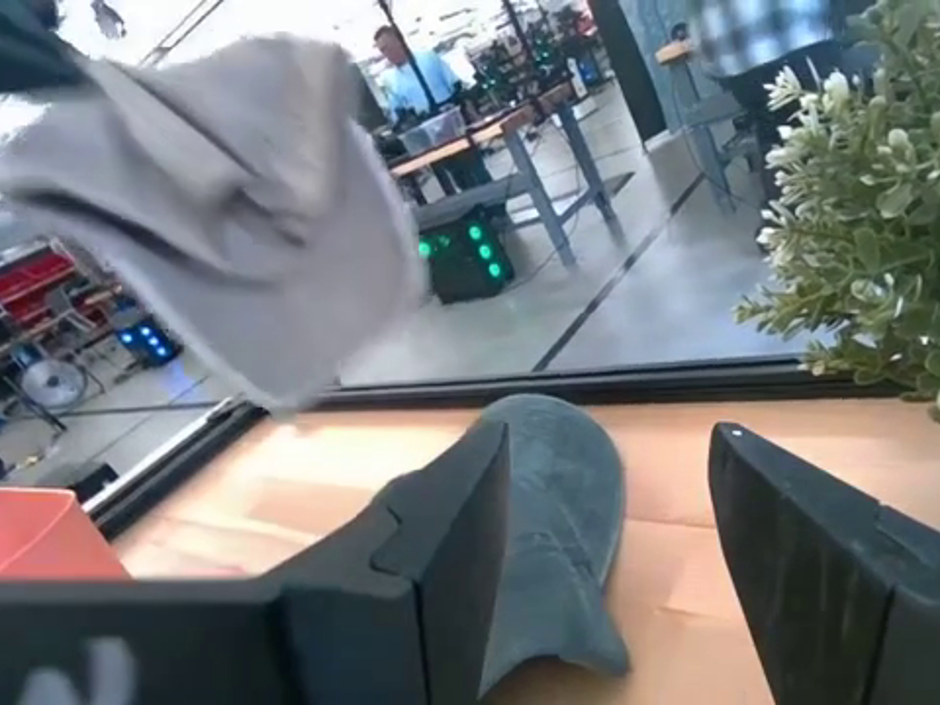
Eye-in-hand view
Q: What is the two-direction offset between the gripper axis and the hat near (566, 478) in cm? Roughly is fine.
A: Relative to where the gripper currently aims, the hat near (566, 478) lies 1 cm left and 13 cm down.
Q: If we only count the gripper's forward direction, how far is the hat near (566, 478) from the fingertips in cm? Roughly is fine.
A: Depth-wise, along the approach, the hat near (566, 478) lies in front of the fingers by 20 cm.
